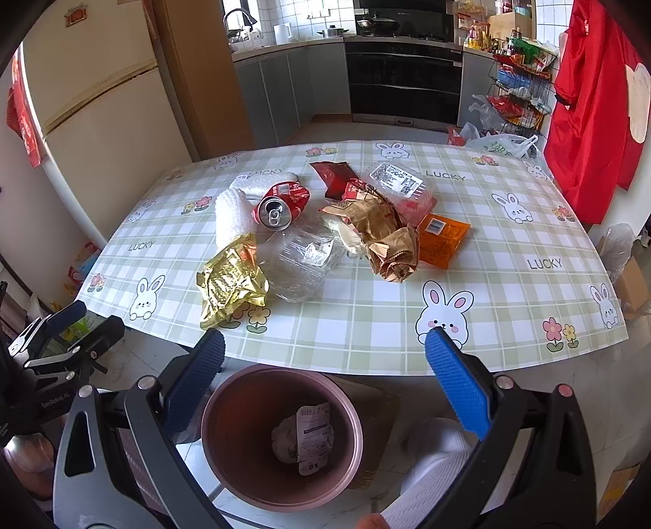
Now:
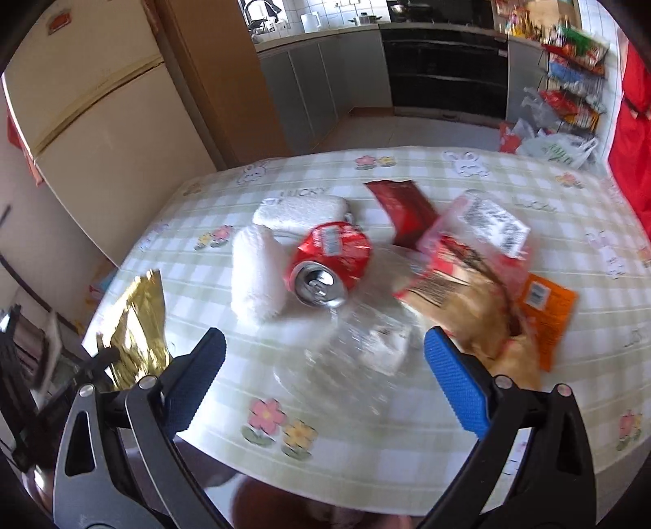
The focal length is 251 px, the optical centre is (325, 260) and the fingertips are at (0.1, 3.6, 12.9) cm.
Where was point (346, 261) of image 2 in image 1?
[292, 197]
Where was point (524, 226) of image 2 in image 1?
[419, 180]
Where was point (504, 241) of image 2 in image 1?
[403, 189]
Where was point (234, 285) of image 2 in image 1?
[217, 224]
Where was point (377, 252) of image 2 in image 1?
[315, 203]
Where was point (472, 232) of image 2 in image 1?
[379, 184]
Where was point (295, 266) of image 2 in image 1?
[260, 201]
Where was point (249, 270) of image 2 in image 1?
[228, 213]
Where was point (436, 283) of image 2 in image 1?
[344, 202]
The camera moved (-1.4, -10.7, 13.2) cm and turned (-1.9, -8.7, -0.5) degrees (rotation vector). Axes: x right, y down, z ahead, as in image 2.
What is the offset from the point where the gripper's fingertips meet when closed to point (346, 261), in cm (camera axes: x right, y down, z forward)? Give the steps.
In image 1: (292, 197)
Lens distortion: small
With the camera's turn undone = (292, 197) rotated by (1.9, 8.7, 0.5) degrees = (331, 188)
Disparity in y = 188 − 261 = -73 px
Pixels from centre = 188 − 260 = -72 px
Depth = (focal length × move down − pixels from centre × move ahead) ÷ disparity = (251 × (-10.7) − (-72) × 13.2) ÷ (-73) = (-2685.7 − (-950.4)) ÷ (-73) = -1735.3 ÷ (-73) = 23.8 cm
Right of the camera = (x − centre x) × depth ÷ focal length = (346 − 325) × 23.8 ÷ 251 = 2.0 cm
Down from the camera = (y − centre y) × depth ÷ focal length = (261 − 260) × 23.8 ÷ 251 = 0.1 cm
From the fingertips = (right, down, depth) − fingertips = (2.0, 0.1, 23.8) − (0.1, 3.6, 12.9) = (1.9, -3.5, 10.9) cm
Would closing now pinch that exact spot? no
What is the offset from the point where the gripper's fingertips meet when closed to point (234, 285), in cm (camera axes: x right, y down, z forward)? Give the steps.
In image 1: (217, 224)
Lens distortion: too large to triangulate
Estimated depth ≈ 28.2 cm
Right of the camera ≈ -10.8 cm
Down from the camera ≈ 2.9 cm
From the fingertips = (right, down, depth) − fingertips = (-10.8, 2.9, 28.2) − (0.1, 3.6, 12.9) = (-10.9, -0.7, 15.3) cm
Would closing now pinch that exact spot? no
